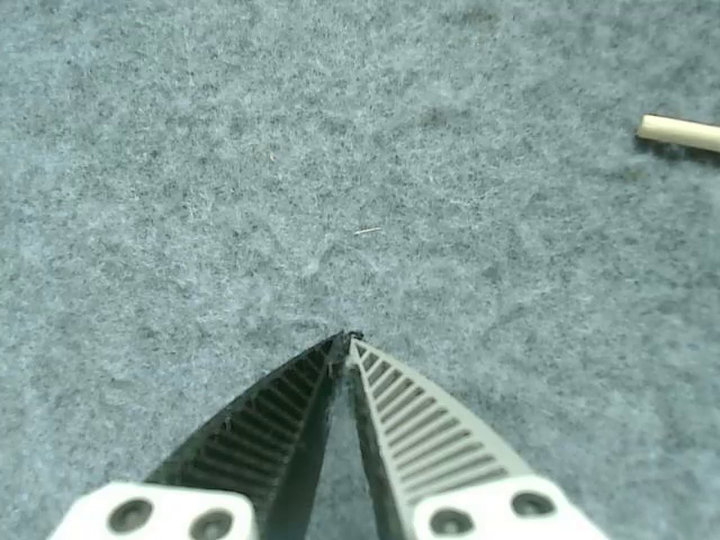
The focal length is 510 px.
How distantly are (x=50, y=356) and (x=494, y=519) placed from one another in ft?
0.454

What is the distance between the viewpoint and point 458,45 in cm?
14.2

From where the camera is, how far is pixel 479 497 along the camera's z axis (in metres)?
0.074

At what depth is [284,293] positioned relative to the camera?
14.3 cm

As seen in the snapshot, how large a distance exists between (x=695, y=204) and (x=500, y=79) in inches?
2.33

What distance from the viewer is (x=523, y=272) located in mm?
133

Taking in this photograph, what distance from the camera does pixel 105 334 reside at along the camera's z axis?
15.0 centimetres

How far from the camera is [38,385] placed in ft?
0.499

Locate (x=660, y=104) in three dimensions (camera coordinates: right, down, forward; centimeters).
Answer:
(7.8, -4.3, 13.2)

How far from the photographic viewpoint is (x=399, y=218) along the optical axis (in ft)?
0.458

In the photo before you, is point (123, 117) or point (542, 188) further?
point (123, 117)

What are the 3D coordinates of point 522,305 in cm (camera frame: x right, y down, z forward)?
(4.2, 0.9, 13.2)

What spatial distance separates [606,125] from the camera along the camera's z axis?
0.438 ft

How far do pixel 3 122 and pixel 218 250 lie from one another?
0.288ft

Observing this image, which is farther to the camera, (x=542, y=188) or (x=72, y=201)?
(x=72, y=201)

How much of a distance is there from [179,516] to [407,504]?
33mm

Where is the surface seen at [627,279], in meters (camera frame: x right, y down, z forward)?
(0.068, 0.002, 0.129)

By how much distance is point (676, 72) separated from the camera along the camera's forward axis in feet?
0.432

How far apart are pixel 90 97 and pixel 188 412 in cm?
10.3

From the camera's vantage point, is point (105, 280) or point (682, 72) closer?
point (682, 72)

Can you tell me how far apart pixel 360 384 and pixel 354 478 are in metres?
0.034
